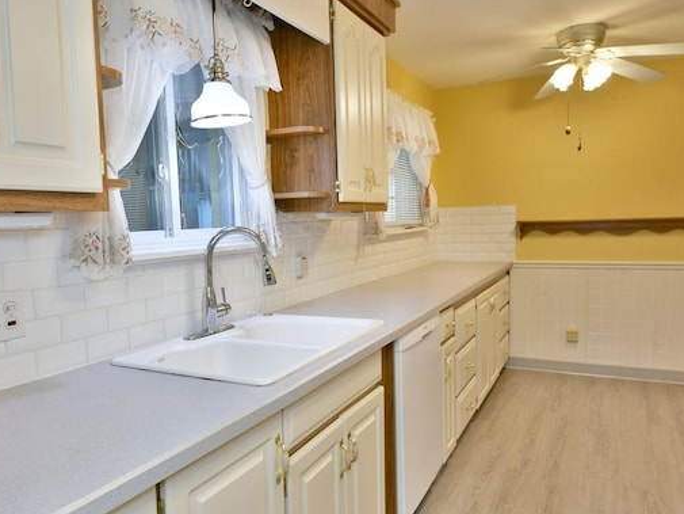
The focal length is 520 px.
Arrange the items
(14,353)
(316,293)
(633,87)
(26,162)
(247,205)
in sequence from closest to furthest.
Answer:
(26,162), (14,353), (247,205), (316,293), (633,87)

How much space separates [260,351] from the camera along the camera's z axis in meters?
1.73

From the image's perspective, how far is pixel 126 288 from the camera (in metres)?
1.58

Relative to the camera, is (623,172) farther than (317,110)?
Yes

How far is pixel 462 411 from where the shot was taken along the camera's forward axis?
2848 millimetres

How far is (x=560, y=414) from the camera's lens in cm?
334

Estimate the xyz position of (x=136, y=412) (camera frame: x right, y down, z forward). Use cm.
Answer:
(-44, 33, 109)

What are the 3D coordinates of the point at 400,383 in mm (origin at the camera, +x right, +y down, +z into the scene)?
(216, 470, 1950)

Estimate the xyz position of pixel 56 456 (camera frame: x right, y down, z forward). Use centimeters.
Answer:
(-50, 35, 89)

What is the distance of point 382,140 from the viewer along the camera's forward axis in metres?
2.70

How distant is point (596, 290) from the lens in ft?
13.4

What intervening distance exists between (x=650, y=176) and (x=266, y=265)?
11.1 ft

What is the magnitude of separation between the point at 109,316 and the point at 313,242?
4.11 feet

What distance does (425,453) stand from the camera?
2.23 metres

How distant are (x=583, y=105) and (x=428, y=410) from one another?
3.01m

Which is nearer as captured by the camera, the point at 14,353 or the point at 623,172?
the point at 14,353

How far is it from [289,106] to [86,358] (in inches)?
54.4

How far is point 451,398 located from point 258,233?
1325 millimetres

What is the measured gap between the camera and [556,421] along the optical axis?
3228 millimetres

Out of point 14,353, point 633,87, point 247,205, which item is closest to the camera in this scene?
point 14,353

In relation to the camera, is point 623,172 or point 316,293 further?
point 623,172

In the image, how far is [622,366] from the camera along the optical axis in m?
4.03

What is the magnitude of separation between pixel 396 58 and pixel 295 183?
1847 millimetres
